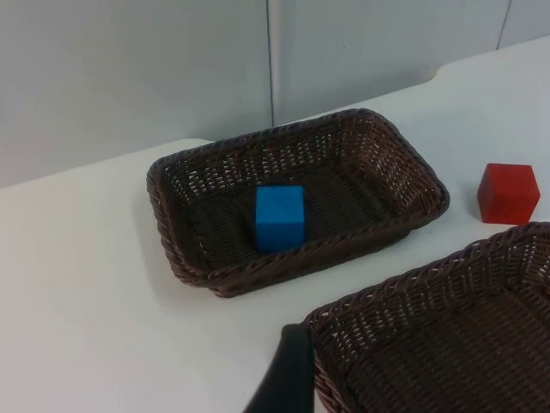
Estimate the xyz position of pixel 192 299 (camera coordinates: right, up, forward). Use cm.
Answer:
(-8.9, -8.7, 54.6)

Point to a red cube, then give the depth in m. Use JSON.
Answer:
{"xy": [507, 194], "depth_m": 0.575}

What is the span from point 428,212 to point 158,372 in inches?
11.92

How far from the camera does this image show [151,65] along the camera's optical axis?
64.1cm

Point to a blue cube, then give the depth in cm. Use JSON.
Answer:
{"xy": [279, 218], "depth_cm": 52.9}

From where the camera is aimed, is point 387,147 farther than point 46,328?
Yes

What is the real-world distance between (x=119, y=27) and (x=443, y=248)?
0.435m

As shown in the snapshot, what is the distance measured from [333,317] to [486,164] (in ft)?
0.942

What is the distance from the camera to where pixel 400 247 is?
58.6 centimetres

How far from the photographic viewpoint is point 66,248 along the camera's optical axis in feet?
1.965

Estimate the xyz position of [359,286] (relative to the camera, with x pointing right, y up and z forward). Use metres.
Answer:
(0.085, -0.073, 0.551)

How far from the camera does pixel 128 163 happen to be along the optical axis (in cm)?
69.9

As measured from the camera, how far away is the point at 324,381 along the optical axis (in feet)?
1.352

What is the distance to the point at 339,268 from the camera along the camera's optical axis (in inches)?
22.39

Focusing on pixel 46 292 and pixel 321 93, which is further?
pixel 321 93

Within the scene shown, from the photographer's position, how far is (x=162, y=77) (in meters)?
0.657

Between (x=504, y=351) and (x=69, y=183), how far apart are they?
0.533 meters

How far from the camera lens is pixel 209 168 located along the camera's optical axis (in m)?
0.610

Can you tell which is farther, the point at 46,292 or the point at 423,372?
the point at 46,292
